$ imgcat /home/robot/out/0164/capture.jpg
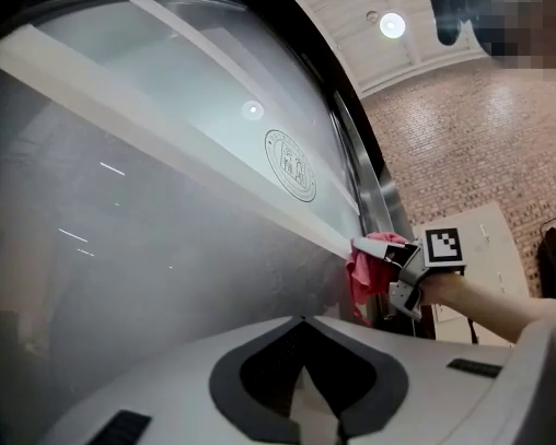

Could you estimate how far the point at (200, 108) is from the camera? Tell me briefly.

About 142 mm.

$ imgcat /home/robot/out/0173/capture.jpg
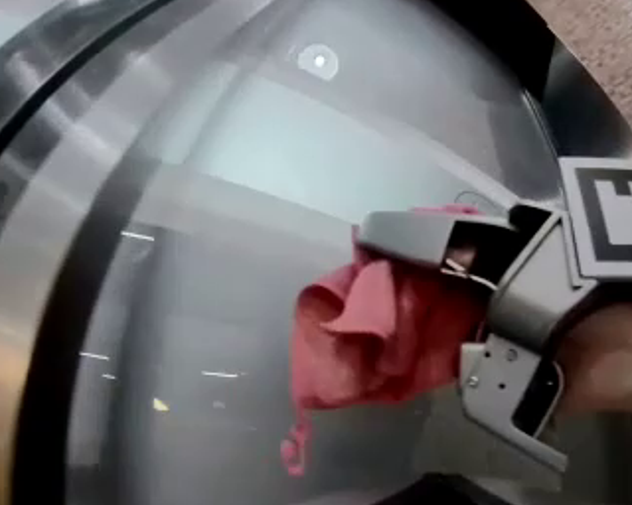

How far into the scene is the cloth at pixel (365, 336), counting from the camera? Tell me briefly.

The camera is 143 mm from the cloth at pixel (365, 336).

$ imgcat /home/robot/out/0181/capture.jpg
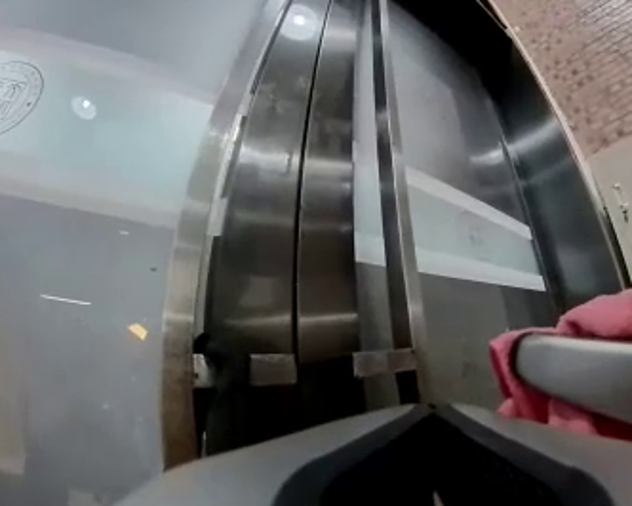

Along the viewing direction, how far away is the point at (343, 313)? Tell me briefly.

Somewhere near 374 mm.

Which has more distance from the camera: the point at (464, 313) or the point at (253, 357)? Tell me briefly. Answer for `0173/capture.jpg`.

The point at (253, 357) lies farther out.

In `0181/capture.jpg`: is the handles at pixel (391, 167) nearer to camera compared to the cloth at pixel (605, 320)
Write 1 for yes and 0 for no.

0

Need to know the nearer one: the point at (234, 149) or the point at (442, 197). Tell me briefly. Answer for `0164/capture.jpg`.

The point at (234, 149) sits closer.

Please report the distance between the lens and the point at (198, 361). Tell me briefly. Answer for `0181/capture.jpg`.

Estimated at 220 mm.

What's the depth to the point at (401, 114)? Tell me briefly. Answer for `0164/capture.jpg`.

The point at (401, 114) sits about 2308 mm away.

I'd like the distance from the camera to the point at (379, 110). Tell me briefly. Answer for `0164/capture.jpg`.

2654 mm.

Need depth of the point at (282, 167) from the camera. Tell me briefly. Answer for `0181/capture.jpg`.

About 415 mm from the camera.

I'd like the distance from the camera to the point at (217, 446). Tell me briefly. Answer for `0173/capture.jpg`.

Approximately 140 mm.

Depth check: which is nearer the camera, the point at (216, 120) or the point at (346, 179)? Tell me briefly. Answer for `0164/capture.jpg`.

Closer: the point at (216, 120)

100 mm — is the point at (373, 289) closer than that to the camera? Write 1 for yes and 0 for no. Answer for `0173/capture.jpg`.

0

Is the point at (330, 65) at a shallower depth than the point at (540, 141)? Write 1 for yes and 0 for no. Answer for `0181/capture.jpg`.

1

